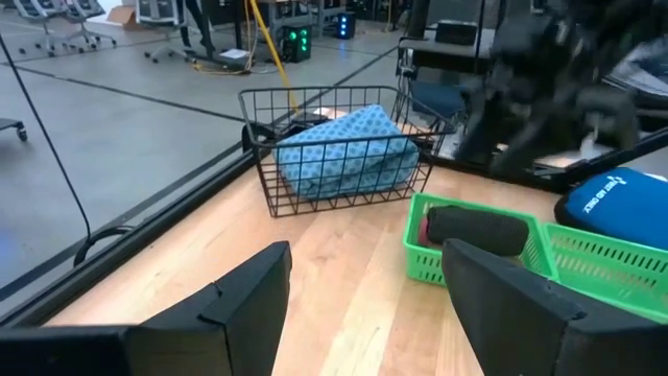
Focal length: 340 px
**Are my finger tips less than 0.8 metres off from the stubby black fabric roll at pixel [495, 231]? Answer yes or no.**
Yes.

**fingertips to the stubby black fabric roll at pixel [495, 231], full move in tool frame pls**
0.166 metres right, 0.115 metres down, 0.243 metres forward.

